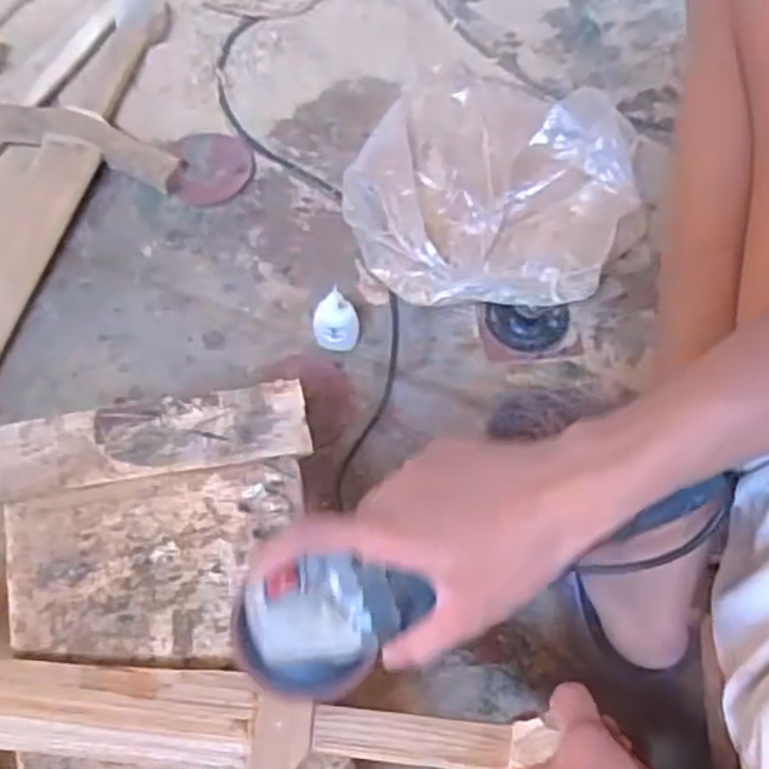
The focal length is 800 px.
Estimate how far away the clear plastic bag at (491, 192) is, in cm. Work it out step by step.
Endpoints: (342, 194), (640, 194)
True size ~ 29.8 cm
Size in pixels = 640 - 342 = 298 px
Depth = focal length * true size / size in pixels = 800 * 29.8 / 298 = 80.0 cm
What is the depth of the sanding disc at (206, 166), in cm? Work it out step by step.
Endpoints: (174, 175), (254, 175)
True size ~ 8.9 cm
Size in pixels = 254 - 174 = 80 px
Depth = focal length * true size / size in pixels = 800 * 8.9 / 80 = 89.0 cm
